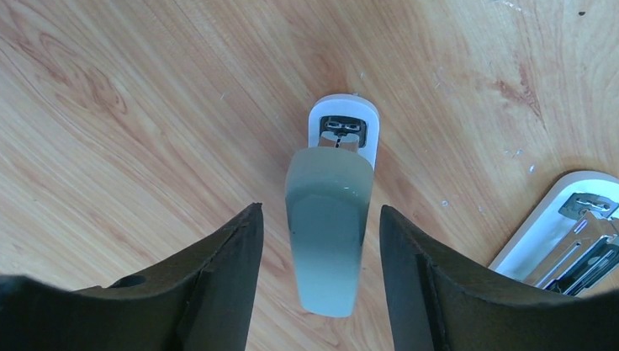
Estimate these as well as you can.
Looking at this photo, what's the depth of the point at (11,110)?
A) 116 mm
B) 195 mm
B
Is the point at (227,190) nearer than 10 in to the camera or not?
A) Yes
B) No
A
